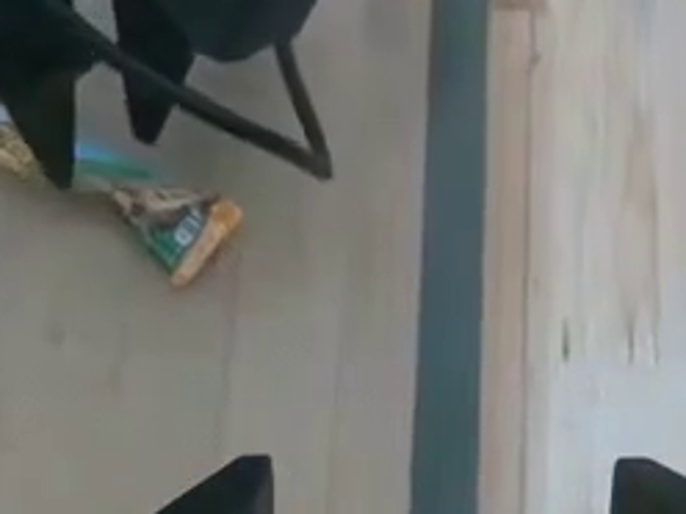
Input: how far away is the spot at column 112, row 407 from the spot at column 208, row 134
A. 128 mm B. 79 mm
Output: A
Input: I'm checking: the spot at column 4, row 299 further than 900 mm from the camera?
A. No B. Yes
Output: A
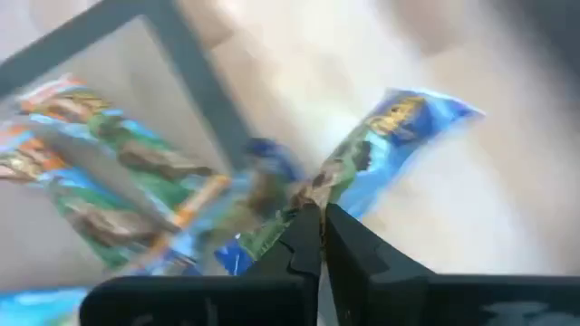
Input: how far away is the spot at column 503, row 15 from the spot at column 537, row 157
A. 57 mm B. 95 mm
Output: B
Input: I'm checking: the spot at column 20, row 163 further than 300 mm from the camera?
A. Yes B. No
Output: B
